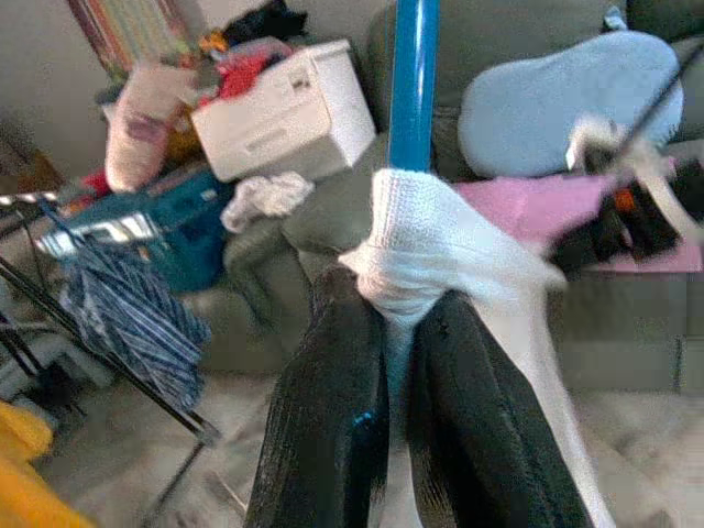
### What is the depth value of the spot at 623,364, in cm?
It's roughly 90 cm from the lens.

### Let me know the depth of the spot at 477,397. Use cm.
Somewhere near 6 cm.

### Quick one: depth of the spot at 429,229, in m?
The spot at 429,229 sits about 0.07 m away.

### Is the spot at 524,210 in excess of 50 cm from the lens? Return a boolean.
True

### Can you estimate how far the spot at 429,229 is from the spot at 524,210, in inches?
Just about 36 in.

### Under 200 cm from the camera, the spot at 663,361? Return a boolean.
True

